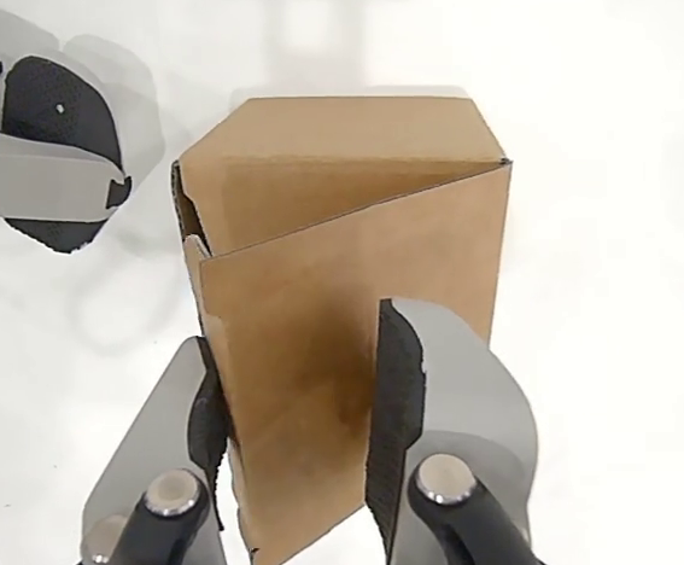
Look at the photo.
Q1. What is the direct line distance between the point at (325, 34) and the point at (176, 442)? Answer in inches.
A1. 6.2 in

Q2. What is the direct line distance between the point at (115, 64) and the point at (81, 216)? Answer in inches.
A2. 2.6 in

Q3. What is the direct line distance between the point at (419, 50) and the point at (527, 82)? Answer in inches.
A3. 1.6 in

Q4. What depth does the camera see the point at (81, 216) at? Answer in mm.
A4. 186 mm

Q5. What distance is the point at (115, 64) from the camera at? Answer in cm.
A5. 21.8 cm

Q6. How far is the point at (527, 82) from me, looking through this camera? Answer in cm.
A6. 20.8 cm

